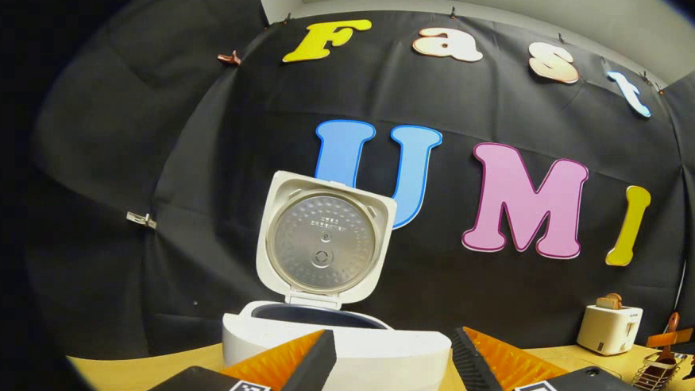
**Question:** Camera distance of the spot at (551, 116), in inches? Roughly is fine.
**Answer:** I'd estimate 21 in.

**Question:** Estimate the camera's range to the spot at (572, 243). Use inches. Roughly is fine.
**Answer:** Roughly 18 in.

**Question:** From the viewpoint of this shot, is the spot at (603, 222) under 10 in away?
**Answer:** no

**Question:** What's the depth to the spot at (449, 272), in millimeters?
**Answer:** Somewhere near 560 mm.

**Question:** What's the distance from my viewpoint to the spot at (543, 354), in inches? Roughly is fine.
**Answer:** Estimated at 16 in.

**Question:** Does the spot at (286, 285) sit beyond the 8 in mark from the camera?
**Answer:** yes

